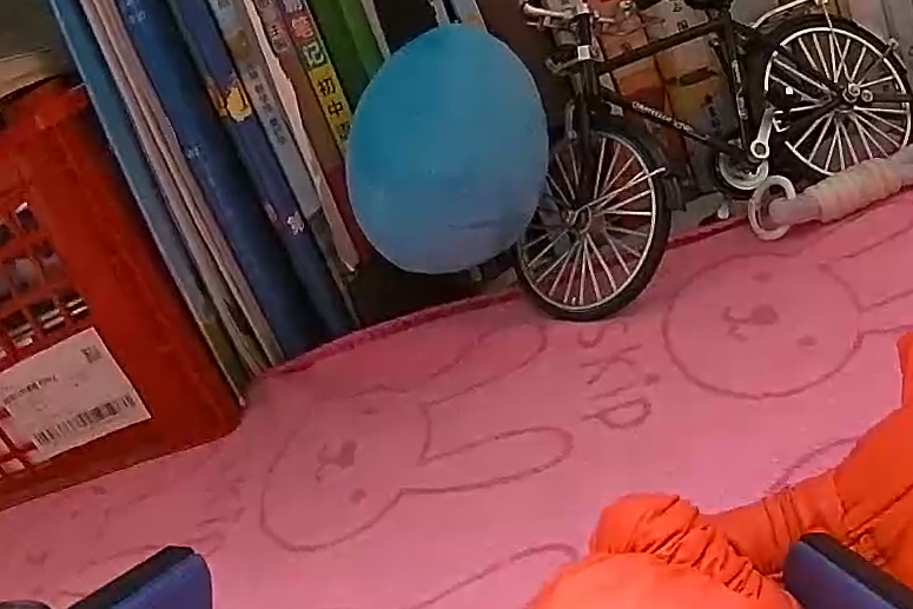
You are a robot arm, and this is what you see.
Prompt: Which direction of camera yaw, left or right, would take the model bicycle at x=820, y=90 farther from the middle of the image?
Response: left

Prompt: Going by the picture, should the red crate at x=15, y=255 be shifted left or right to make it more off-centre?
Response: left

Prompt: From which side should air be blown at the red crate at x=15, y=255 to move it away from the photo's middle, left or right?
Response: right

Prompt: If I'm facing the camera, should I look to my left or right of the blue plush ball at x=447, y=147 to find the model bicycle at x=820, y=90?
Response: left

